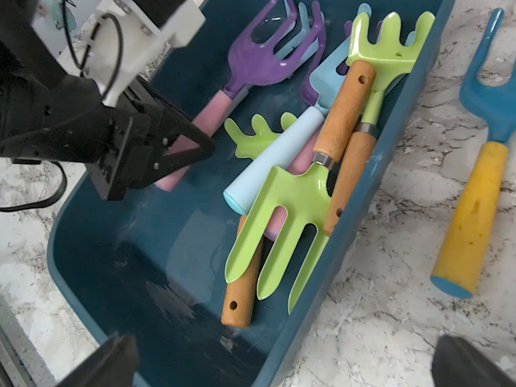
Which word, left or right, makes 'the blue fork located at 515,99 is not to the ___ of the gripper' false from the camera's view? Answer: right
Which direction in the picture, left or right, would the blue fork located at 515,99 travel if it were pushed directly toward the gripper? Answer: left
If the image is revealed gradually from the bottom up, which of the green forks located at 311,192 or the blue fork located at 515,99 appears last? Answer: the blue fork
